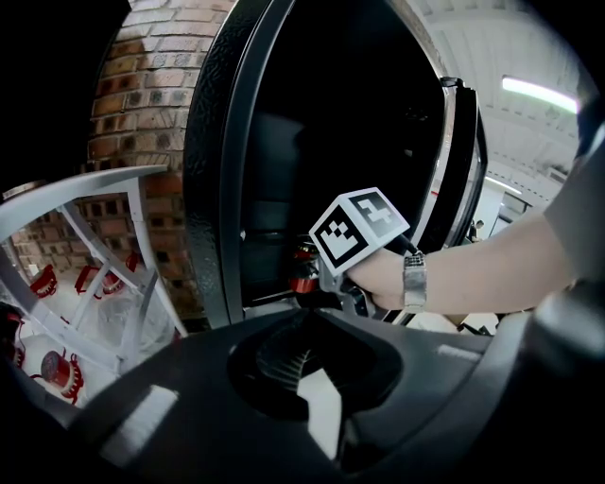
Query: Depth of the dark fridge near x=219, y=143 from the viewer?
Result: 6.0cm.
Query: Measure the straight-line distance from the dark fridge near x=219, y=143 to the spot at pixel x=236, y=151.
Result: 1.0cm.
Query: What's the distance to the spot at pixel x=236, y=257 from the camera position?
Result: 9.5cm.
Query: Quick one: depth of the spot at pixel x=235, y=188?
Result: 7.6cm.
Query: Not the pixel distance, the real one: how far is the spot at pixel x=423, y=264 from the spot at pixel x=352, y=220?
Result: 8.6cm.
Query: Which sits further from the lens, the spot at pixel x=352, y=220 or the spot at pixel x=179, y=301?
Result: The spot at pixel x=179, y=301.
